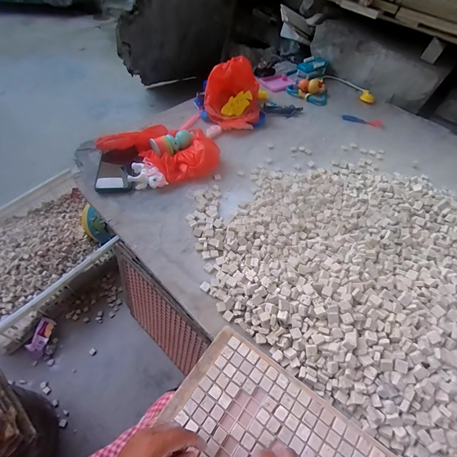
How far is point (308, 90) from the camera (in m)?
0.928
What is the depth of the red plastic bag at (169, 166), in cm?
68.5
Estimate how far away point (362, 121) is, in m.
0.866
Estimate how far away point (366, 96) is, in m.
0.947
